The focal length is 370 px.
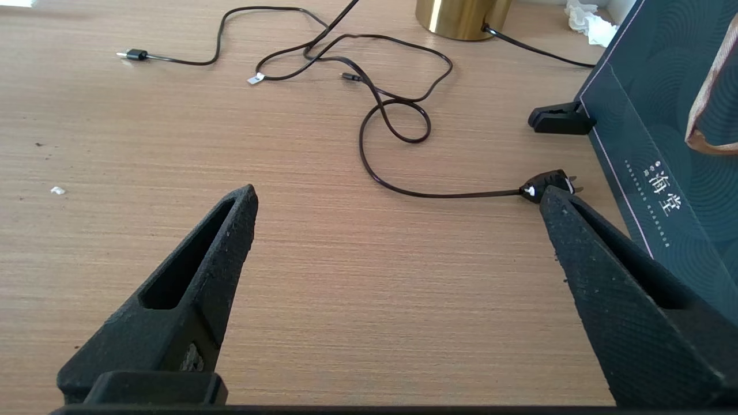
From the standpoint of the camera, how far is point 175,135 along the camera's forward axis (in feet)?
1.191

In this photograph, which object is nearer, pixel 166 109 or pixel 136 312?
pixel 136 312

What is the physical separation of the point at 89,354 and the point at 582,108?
1.530 feet

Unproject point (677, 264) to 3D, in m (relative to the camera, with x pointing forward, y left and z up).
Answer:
(0.286, -0.238, -0.044)

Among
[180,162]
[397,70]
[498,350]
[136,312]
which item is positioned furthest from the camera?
[397,70]

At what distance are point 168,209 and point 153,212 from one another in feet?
0.039

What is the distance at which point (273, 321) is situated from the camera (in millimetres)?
274

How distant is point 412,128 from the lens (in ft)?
1.279

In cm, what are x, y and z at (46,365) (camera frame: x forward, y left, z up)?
(24.5, 21.5, -10.4)

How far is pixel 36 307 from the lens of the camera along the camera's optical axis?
0.265 m

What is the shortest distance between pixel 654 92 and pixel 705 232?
0.126m

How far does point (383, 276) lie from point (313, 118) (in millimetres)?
186

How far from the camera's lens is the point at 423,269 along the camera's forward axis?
306 mm

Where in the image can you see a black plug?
(545, 181)

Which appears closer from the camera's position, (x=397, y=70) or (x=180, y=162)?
(x=180, y=162)

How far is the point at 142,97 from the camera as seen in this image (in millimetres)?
389

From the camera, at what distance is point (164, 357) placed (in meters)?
0.064

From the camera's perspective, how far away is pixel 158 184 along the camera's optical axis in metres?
0.331

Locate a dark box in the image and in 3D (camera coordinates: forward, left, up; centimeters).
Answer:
(663,144), at (30.4, -24.1, 5.3)
